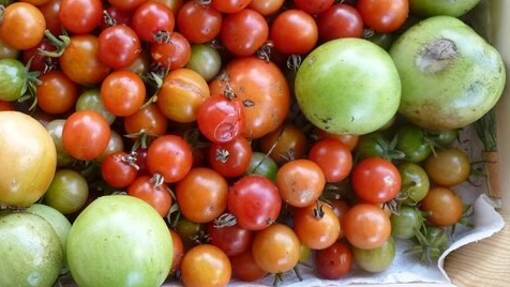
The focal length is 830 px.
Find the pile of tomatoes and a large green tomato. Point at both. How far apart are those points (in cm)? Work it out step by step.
Pile of tomatoes: at (148, 65), depth ~ 47.8 cm
Large green tomato: at (447, 74), depth ~ 45.6 cm
Offset across the image ~ 16.5 cm
Depth offset = 47.8 - 45.6 = 2.2 cm
Total distance = sqrt(offset across the image**2 + depth offset**2) = sqrt(16.5**2 + 2.2**2) = 16.6 cm
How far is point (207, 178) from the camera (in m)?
0.460
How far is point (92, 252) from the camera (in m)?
0.410
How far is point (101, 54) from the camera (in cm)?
45.9
